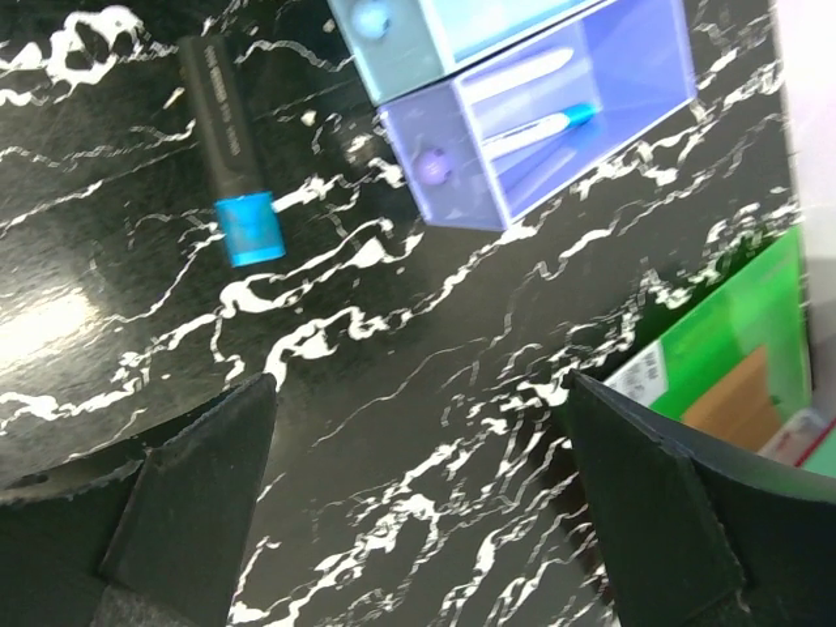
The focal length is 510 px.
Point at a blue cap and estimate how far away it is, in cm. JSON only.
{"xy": [248, 221], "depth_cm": 24.8}
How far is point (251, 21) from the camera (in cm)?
24.9
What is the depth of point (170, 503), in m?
0.09
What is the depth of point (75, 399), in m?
0.24
